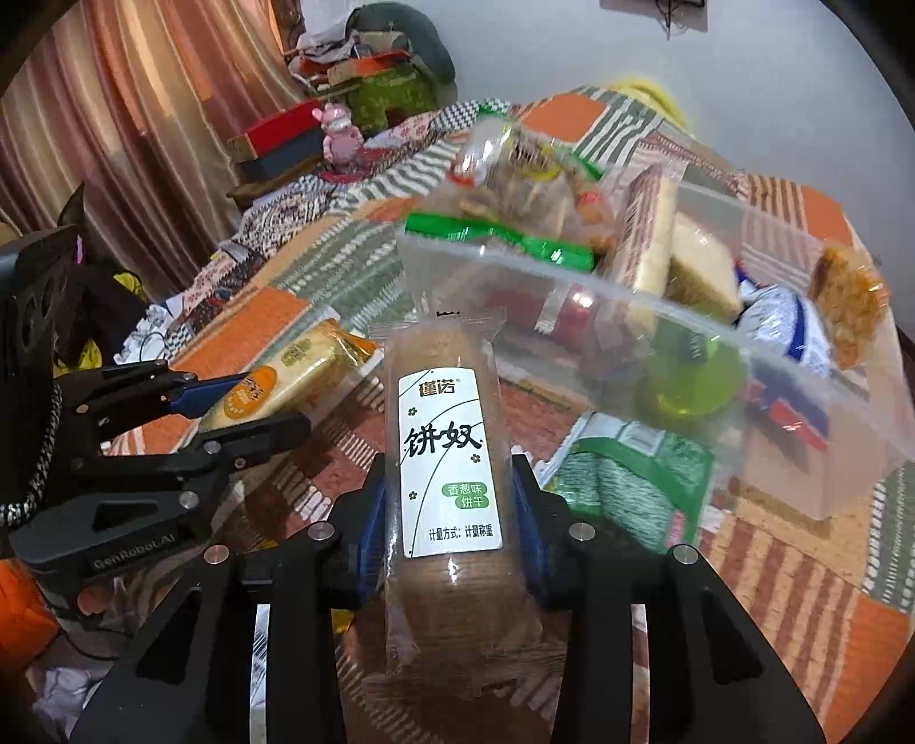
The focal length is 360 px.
- Pushing the pack from its left side in the image, would it travel toward the edge or the middle of the photo?
- The middle
- Is `depth(the pink toy) - depth(the pack)` positive or negative?
- Positive
- A gripper starting at the camera moves straight at a fixed speed. Which of the pink toy or the pack takes more time to reach?
- The pink toy
- If a marble started at the pack and rolled straight toward the right edge of the photo, would it cross the photo's centre line?
- Yes
